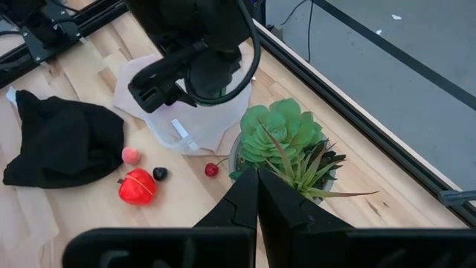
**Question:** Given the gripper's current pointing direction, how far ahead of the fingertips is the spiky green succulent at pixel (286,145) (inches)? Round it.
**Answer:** approximately 6 in

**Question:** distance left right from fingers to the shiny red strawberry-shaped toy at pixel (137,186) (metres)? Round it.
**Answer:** 0.17 m to the left

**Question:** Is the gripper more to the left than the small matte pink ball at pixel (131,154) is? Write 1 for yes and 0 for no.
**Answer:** 0

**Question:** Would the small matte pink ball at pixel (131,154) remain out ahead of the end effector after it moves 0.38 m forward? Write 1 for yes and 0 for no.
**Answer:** 0

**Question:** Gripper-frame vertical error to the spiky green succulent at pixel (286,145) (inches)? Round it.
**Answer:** 2 in down

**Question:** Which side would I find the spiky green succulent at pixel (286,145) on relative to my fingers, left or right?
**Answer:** right

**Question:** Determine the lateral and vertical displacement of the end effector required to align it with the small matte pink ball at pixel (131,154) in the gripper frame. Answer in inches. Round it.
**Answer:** 8 in to the left, 5 in down

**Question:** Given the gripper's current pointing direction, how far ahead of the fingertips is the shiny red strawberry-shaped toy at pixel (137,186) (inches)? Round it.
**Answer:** approximately 9 in

